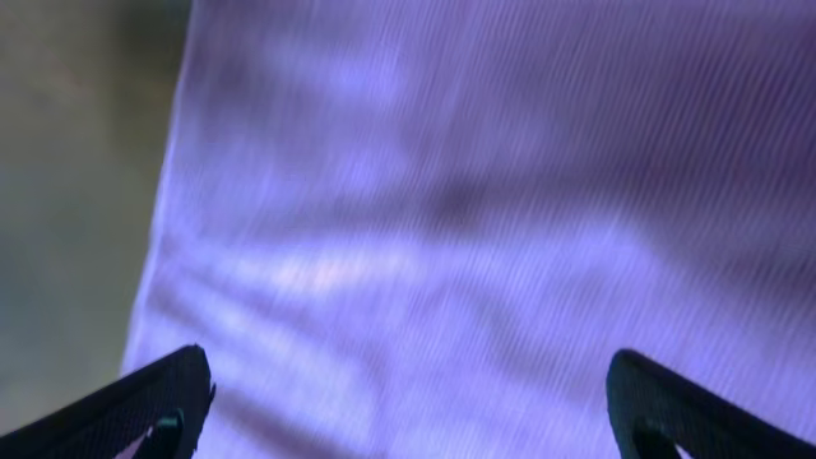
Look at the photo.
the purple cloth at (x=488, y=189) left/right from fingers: Right: 3.0 cm.
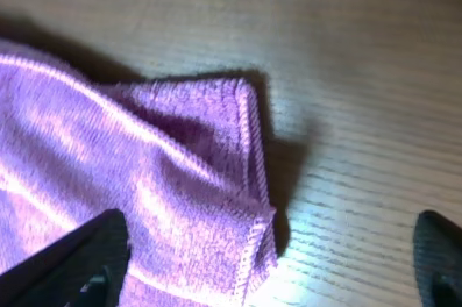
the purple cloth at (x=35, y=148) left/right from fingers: Left: 11.6 cm.
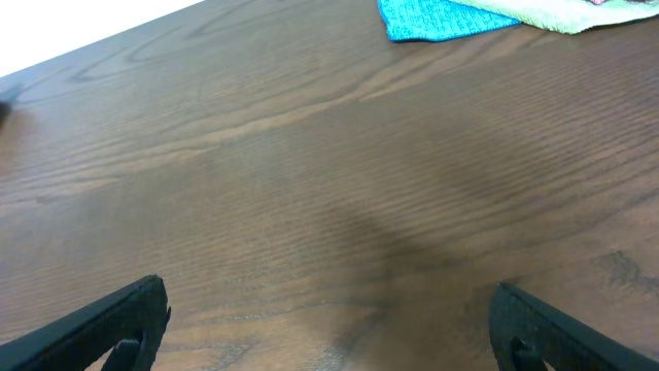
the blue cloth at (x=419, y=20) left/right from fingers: Right: 9.2 cm.
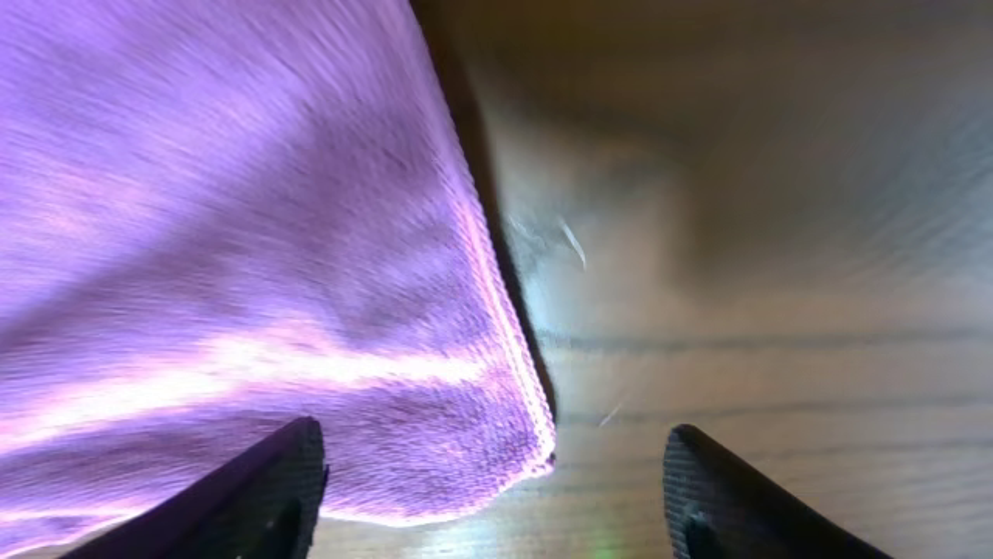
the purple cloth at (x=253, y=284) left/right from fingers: Left: 5.6 cm.
